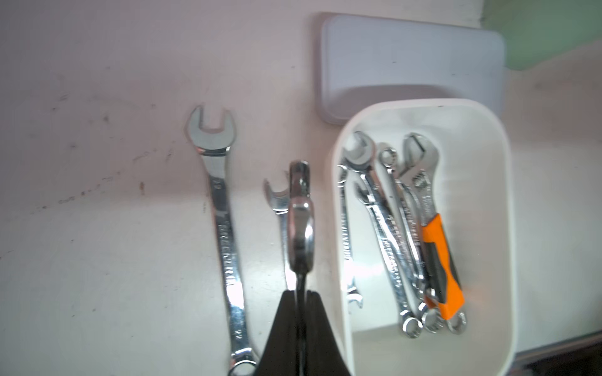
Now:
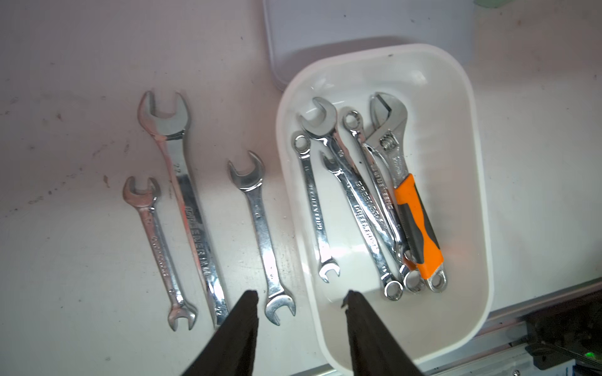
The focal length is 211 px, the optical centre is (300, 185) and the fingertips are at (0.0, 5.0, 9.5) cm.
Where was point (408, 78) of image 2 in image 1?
[447, 126]
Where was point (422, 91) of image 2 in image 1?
[458, 138]
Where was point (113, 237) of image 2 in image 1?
[139, 246]
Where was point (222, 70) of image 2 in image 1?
[271, 94]
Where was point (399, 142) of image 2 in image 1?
[430, 182]
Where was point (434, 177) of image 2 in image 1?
[459, 218]
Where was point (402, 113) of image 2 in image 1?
[434, 156]
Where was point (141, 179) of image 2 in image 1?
[177, 190]
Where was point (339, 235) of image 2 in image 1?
[364, 265]
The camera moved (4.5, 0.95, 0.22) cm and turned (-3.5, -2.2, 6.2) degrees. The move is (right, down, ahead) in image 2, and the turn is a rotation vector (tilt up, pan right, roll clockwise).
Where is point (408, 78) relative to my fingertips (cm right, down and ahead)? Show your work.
In image 1: (447, 126)
Lens distortion: small
With the camera's turn undone = (447, 126) rotated by (3.5, 2.2, -6.2) degrees = (454, 93)
Disparity in x = 454 - 408 = 46 px
Pixels from centre = 454 - 300 = 154 px
Depth = (focal length × move right - pixels from centre × move ahead) / disparity = (211 × 4.5 - 154 × 0.22) / 46 = (949.5 - 33.88) / 46 = 915.62 / 46 = 19.9 cm
Right of the camera ≈ 10.1 cm
Down from the camera ≈ -9.5 cm
Offset = (right, down, depth) - fingertips = (10.1, -9.5, 19.9) - (0.0, 5.0, 9.5) = (10.1, -14.5, 10.4) cm
Between the fingers? no
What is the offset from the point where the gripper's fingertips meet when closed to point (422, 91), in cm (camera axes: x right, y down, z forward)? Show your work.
In image 1: (458, 138)
Lens distortion: small
With the camera's turn undone = (458, 138) rotated by (3.5, 2.2, -6.2) degrees = (467, 104)
Disparity in x = 467 - 422 = 45 px
Pixels from centre = 467 - 300 = 167 px
Depth = (focal length × move right - pixels from centre × move ahead) / disparity = (211 × 4.5 - 167 × 0.22) / 45 = (949.5 - 36.74) / 45 = 912.76 / 45 = 20.3 cm
Right of the camera ≈ 11.7 cm
Down from the camera ≈ -8.5 cm
Offset = (right, down, depth) - fingertips = (11.7, -8.5, 20.3) - (0.0, 5.0, 9.5) = (11.7, -13.5, 10.8) cm
Between the fingers? no
